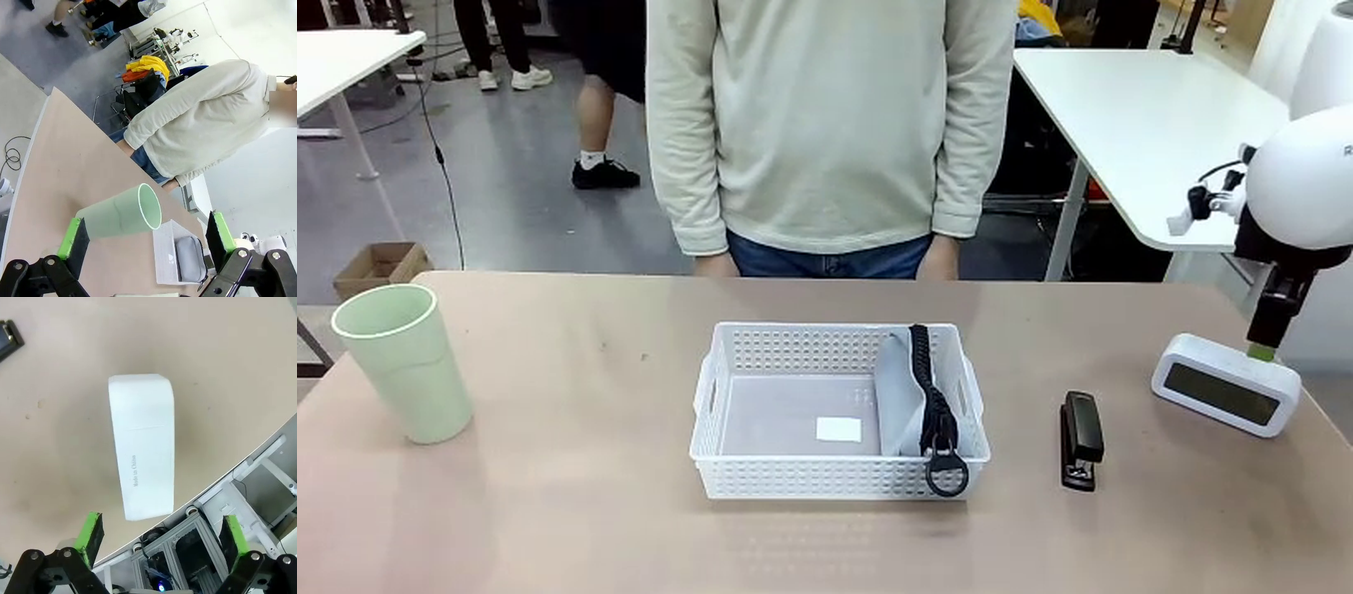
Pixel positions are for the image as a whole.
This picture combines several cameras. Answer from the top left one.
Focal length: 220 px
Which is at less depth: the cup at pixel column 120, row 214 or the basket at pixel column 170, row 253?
The cup
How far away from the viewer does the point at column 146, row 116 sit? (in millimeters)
800 mm
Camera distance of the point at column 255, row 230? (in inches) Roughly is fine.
131 in
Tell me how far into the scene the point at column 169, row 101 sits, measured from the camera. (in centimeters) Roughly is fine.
77 cm
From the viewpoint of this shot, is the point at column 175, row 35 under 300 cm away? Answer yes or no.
No
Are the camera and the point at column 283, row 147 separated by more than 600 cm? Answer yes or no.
No
